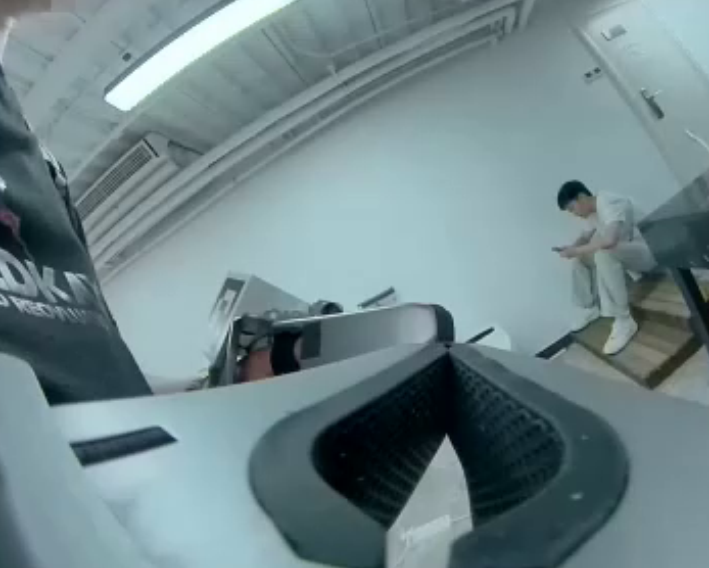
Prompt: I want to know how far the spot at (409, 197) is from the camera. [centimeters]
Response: 220.9 cm.

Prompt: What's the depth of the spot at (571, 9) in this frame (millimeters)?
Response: 1587 mm.

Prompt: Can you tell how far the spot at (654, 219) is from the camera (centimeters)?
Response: 52.5 cm.

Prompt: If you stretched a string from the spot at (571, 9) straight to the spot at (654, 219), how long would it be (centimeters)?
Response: 283.6 cm.

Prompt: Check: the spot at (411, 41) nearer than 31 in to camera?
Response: No.

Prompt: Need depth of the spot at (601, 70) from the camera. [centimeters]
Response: 158.7 cm.

